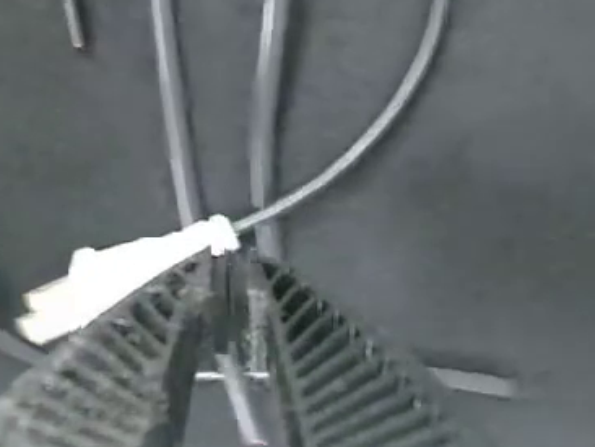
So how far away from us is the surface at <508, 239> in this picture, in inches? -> 7.0 inches
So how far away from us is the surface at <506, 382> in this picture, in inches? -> 7.2 inches
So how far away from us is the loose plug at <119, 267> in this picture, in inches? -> 6.9 inches
